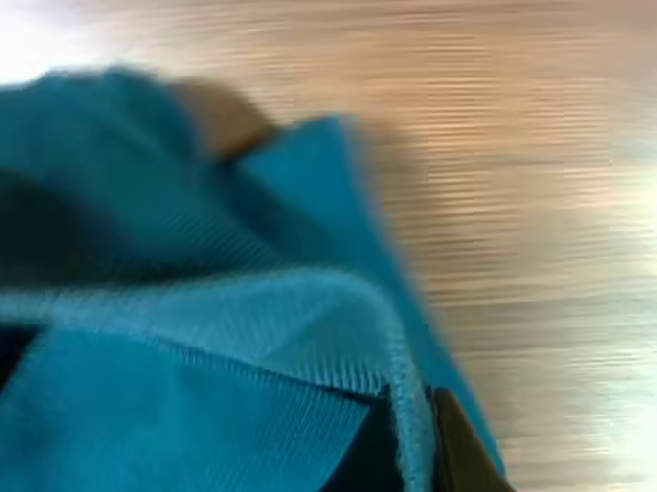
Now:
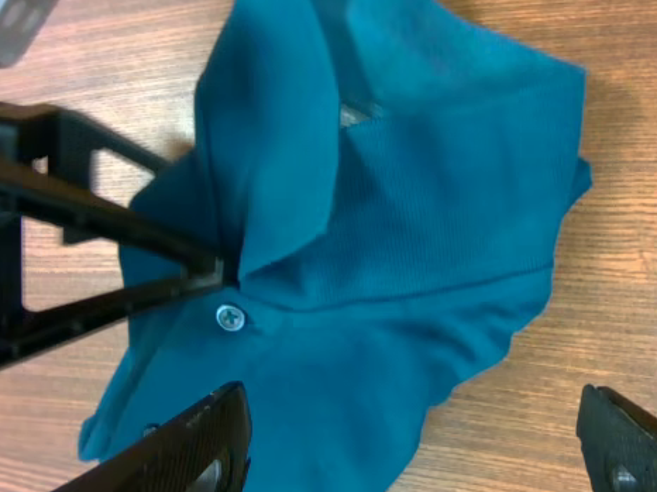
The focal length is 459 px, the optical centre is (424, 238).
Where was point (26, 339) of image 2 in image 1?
moved
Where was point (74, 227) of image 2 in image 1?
moved
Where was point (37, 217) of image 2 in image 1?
moved
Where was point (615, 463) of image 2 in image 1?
on the gripper
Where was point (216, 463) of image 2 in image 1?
on the gripper
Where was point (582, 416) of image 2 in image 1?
on the gripper
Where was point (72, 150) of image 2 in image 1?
out of view
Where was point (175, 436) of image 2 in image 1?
on the gripper
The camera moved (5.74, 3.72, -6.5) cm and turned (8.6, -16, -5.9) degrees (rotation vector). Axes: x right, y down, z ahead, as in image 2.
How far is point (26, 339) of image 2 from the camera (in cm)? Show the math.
Match in image 1: it moved, so can't triangulate
Depth ~ 13.4 cm
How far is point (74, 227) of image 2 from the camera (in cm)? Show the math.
Match in image 1: it moved, so can't triangulate
Depth ~ 13.3 cm
